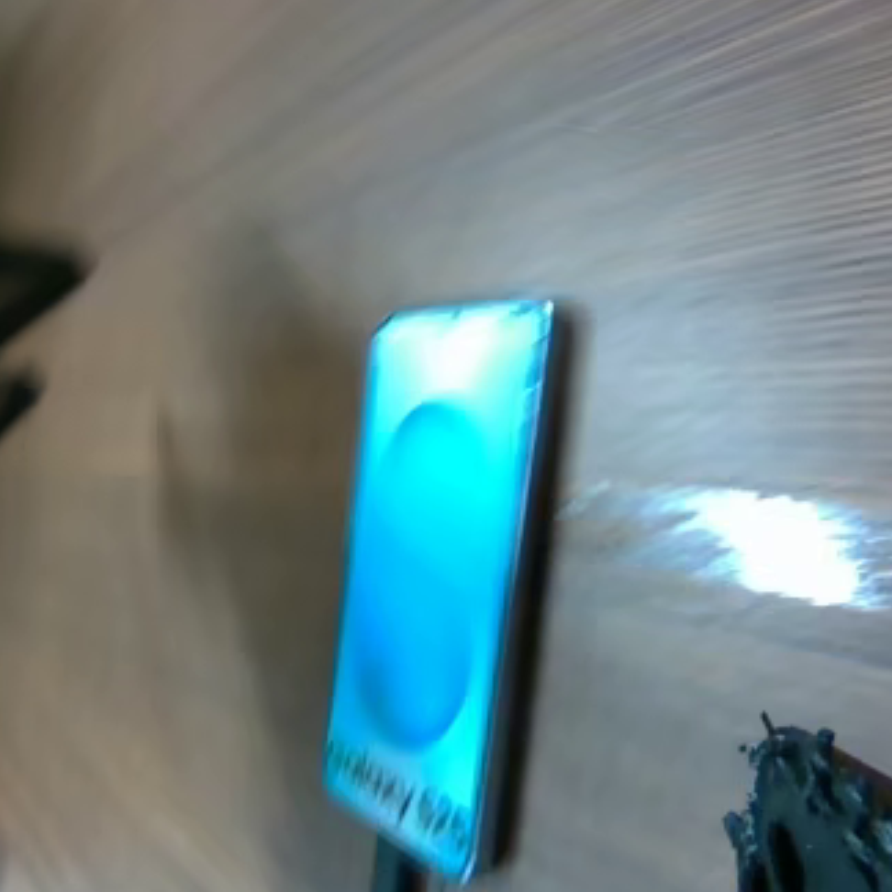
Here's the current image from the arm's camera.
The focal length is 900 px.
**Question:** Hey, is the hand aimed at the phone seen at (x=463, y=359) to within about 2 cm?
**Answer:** nope

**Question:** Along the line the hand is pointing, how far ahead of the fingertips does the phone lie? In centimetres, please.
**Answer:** 14.9

